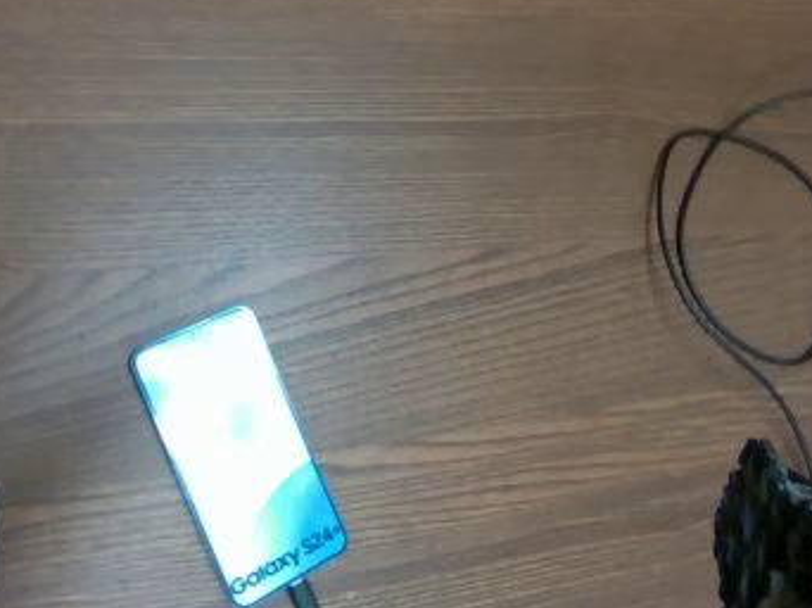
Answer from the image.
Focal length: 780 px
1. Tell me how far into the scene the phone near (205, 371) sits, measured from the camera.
44.9cm
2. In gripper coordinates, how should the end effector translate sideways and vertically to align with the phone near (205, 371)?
left by 9.5cm, down by 20.4cm
